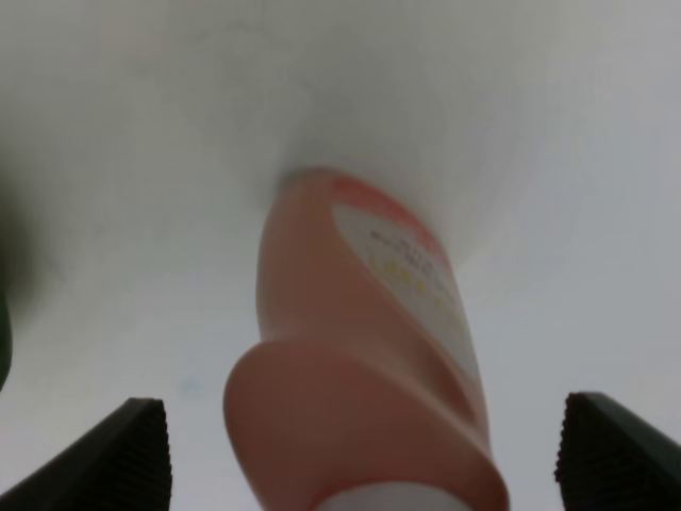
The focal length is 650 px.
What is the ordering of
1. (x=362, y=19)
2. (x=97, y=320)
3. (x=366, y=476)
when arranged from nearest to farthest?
(x=366, y=476)
(x=362, y=19)
(x=97, y=320)

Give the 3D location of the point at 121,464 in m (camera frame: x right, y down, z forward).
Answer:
(-0.033, 0.032, 0.098)

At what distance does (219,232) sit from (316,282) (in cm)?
5.6

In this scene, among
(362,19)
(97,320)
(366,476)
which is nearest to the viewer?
(366,476)

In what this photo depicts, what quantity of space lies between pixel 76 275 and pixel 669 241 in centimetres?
15.5

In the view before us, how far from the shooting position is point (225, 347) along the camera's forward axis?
0.183m

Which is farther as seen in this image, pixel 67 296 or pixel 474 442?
pixel 67 296

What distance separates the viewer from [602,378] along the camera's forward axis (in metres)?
0.184

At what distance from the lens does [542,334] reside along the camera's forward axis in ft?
0.588

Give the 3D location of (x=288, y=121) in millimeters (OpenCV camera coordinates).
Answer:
(-12, -31, 156)

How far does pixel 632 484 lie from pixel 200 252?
0.116 meters

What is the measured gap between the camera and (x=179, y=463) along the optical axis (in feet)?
0.651

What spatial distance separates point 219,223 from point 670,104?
0.113m

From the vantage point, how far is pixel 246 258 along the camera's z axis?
0.171 meters

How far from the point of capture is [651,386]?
0.608 feet

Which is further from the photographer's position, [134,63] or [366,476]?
[134,63]

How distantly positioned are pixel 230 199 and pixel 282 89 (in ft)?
0.102

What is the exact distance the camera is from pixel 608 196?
162 millimetres

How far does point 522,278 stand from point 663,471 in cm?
8.9

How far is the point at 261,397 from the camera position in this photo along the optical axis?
97mm

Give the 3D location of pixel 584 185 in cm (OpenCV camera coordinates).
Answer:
(6.1, -1.6, 16.1)

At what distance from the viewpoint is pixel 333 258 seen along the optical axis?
125 mm
